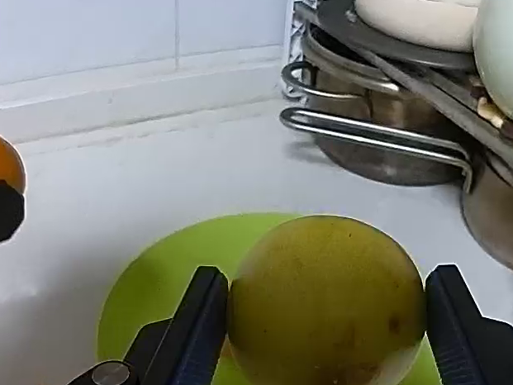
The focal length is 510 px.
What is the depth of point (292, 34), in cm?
55.0
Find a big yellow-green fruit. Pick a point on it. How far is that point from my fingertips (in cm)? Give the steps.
Where the fingertips would meet: at (331, 278), depth: about 12.9 cm
Big yellow-green fruit: at (326, 300), depth: about 10.2 cm
Forward = object depth - fingertip depth = 10.2 - 12.9 = -2.7 cm
Right of the fingertips: about -0.1 cm
Down from the fingertips: about -0.3 cm
Distance = sqrt(forward^2 + right^2 + down^2) = sqrt((-2.7)^2 + (-0.1)^2 + (-0.3)^2) = 2.7 cm
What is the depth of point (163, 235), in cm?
39.0
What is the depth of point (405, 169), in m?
0.467
